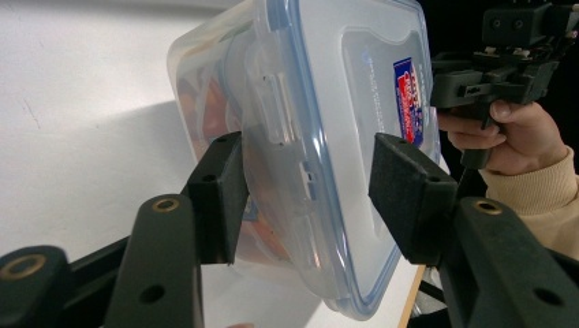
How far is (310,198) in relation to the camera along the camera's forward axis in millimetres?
93

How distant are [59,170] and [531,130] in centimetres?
33.9

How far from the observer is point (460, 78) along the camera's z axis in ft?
0.69

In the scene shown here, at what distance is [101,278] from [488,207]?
0.294 feet

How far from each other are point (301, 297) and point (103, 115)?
137mm

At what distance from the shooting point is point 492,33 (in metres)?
0.27

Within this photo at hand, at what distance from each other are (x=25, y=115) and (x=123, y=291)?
10.1 cm

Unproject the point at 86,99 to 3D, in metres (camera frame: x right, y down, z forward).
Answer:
(-0.088, -0.028, 0.127)

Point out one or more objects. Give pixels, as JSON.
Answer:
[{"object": "container", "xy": [342, 103]}]

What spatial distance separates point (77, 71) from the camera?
12.9cm

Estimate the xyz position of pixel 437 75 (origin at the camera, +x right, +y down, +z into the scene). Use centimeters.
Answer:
(10.5, -6.3, 21.0)

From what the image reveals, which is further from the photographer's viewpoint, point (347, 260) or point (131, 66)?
point (131, 66)

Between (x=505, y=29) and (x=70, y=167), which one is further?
(x=505, y=29)

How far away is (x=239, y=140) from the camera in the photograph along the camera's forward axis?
0.10 meters

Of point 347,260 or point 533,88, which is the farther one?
point 533,88

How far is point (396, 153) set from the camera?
87 mm

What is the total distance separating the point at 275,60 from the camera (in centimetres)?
8.5

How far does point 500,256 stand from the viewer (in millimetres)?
53
